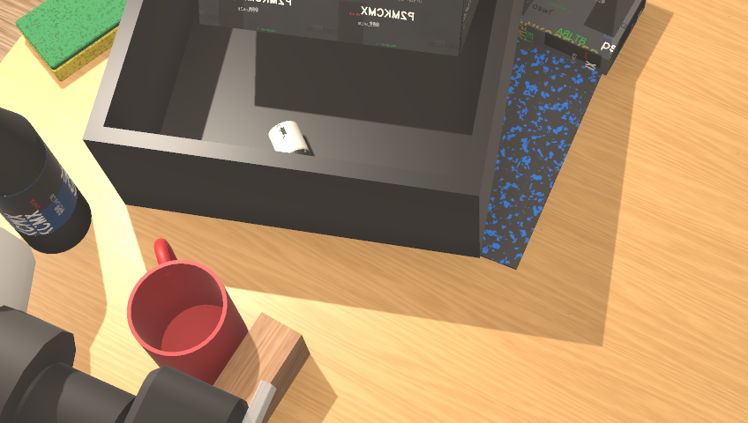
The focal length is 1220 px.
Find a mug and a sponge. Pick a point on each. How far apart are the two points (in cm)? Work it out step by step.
Mug: at (184, 316), depth ~ 97.0 cm
Sponge: at (71, 32), depth ~ 106.2 cm
Difference across the image ~ 26.6 cm
Depth difference = 106.2 - 97.0 = 9.2 cm
Total distance = sqrt(difference across the image**2 + depth difference**2) = sqrt(26.6**2 + 9.2**2) = 28.1 cm
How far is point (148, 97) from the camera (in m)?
1.000
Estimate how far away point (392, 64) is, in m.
1.049
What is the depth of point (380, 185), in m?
0.881
